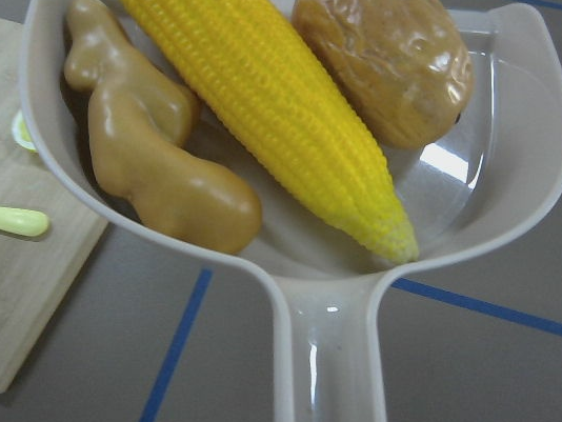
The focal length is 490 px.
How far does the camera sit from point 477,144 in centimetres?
20.2

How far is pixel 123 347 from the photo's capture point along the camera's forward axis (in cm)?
40.0

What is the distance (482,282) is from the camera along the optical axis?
416 mm

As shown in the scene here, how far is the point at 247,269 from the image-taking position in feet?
0.420

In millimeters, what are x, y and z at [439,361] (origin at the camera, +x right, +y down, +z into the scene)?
(125, 119, 384)

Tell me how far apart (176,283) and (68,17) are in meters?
0.277

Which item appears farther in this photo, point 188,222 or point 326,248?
point 326,248

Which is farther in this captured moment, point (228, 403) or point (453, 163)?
point (228, 403)

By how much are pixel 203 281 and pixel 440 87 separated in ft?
0.990

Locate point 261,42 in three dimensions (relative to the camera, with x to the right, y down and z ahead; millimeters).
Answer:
(-7, -57, 165)

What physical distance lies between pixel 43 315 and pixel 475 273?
366 mm

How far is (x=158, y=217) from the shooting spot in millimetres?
158

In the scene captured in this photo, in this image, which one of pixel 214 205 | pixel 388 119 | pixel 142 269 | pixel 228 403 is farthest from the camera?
pixel 142 269

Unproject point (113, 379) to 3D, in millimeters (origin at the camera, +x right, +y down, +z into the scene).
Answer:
(-132, 133, 389)

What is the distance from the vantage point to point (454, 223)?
0.187 m

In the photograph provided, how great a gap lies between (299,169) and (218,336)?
27.1cm

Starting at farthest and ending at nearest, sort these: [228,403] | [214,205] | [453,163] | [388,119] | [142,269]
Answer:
[142,269]
[228,403]
[453,163]
[388,119]
[214,205]

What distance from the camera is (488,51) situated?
0.706 ft

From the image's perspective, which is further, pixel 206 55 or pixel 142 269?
pixel 142 269

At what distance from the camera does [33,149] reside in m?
0.473

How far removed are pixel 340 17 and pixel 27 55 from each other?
10.6 centimetres

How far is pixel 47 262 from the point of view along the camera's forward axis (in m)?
0.427

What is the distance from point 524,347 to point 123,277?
338 millimetres
